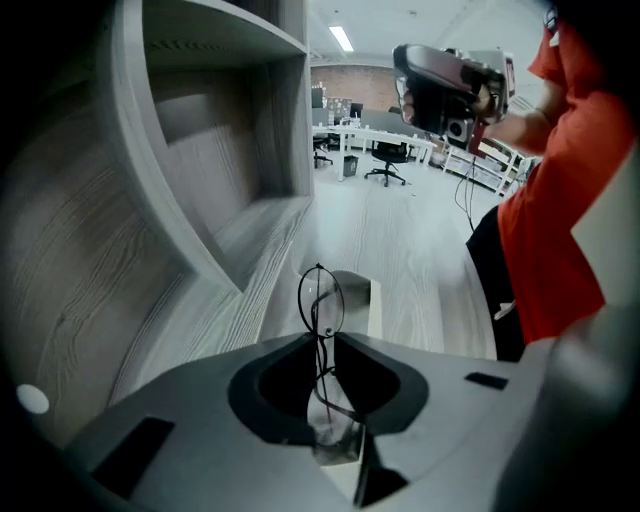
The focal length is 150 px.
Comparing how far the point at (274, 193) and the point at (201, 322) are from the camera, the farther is the point at (274, 193).
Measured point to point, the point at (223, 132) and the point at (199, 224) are 9.0 inches apart.
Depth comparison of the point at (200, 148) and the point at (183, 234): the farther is the point at (200, 148).
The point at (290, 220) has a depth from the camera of 10.0 inches.
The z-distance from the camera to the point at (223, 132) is 7.5 inches.
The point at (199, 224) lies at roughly 3.7 inches from the camera.
